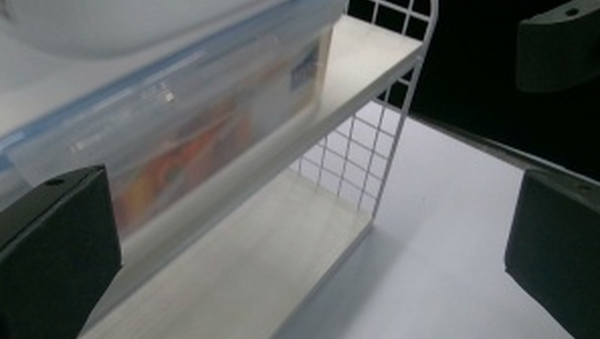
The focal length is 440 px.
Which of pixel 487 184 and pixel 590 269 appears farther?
pixel 487 184

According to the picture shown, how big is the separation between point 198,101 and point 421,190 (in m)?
0.39

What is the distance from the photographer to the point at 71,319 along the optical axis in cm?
7.3

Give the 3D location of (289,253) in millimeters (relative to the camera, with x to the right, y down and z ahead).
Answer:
(-10, 77, 401)

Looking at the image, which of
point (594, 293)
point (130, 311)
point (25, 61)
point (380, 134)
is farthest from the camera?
point (380, 134)

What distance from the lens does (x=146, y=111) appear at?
5.39 inches

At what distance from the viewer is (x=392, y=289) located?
0.40 metres

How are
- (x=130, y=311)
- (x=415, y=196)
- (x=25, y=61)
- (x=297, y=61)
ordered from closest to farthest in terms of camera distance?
(x=25, y=61), (x=297, y=61), (x=130, y=311), (x=415, y=196)

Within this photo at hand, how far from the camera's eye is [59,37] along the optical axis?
0.13 metres

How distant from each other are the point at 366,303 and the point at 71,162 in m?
0.32

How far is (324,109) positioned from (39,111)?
0.510ft

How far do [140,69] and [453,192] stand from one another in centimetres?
43.0

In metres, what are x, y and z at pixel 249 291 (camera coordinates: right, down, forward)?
(-0.043, 0.104, 0.367)

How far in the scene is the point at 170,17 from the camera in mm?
143

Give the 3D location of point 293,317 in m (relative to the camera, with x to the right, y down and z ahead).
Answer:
(-0.005, 0.127, 0.368)

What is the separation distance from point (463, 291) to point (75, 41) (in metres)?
0.38

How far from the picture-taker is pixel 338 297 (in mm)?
387

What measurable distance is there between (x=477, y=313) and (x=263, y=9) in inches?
13.14

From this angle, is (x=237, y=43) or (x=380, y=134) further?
(x=380, y=134)

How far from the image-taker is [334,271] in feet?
1.32

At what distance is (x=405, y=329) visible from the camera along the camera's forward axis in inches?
14.51

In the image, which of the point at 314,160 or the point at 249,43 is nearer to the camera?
the point at 249,43

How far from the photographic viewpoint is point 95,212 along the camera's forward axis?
82 mm
